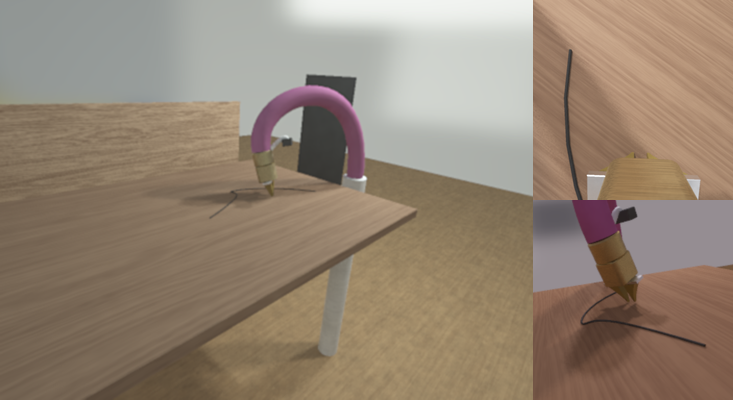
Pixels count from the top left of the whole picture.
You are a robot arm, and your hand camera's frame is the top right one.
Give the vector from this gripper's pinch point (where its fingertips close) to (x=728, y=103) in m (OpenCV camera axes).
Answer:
(0.135, -0.063, 0.029)

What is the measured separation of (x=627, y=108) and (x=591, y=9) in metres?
0.166

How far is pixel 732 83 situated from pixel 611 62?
7.47 inches

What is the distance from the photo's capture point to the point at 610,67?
0.582ft

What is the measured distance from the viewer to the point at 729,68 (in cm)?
19.7

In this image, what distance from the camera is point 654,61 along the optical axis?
0.186 m

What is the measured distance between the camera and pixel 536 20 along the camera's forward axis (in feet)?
0.594

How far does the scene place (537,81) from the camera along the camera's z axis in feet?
0.537

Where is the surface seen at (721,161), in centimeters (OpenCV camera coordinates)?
(12.0, 8.3, 16.6)

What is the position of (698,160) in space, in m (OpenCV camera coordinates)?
(0.087, 0.081, 0.163)

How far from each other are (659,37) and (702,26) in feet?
0.272

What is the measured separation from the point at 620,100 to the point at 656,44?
0.345 ft

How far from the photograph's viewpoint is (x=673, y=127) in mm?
169

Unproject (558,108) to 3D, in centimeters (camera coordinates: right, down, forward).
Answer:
(-9.6, 1.0, 15.9)

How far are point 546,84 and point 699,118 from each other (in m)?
0.214

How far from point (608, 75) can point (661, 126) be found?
10.3cm

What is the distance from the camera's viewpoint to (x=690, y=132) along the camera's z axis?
0.556 feet

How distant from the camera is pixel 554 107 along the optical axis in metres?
0.159

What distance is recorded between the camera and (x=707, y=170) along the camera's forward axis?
0.162 metres
